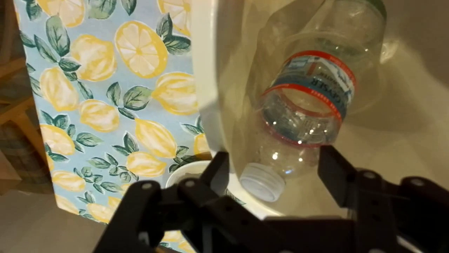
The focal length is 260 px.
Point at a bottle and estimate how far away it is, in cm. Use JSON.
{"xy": [342, 21], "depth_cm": 24.2}
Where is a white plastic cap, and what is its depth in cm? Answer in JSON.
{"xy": [261, 181], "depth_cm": 16.7}
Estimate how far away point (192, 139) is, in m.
0.443
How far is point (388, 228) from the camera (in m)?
0.080
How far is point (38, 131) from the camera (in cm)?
123.7
